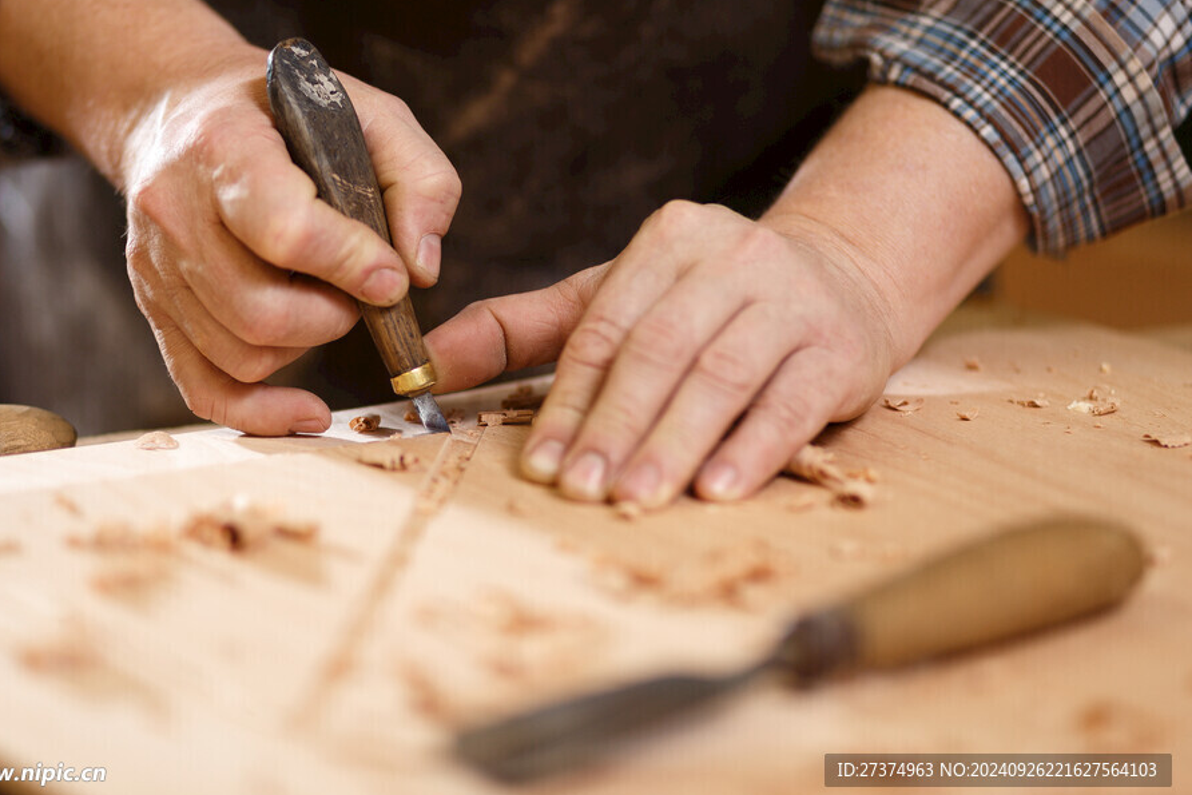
How far from the camera would you say the wooden chisel at <849, 638> is? (Unit: inches) Return JSON. -> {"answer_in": 17.1}
